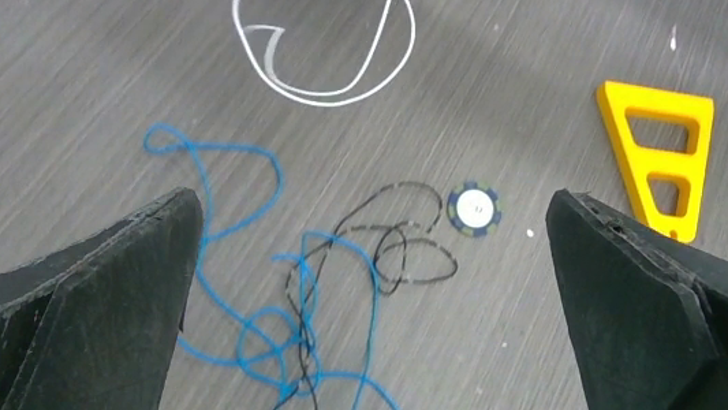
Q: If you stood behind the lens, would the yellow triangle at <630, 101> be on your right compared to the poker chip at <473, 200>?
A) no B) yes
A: B) yes
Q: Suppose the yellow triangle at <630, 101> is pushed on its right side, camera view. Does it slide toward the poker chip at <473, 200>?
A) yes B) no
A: A) yes
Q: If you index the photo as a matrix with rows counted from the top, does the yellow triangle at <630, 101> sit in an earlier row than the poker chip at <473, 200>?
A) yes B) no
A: A) yes
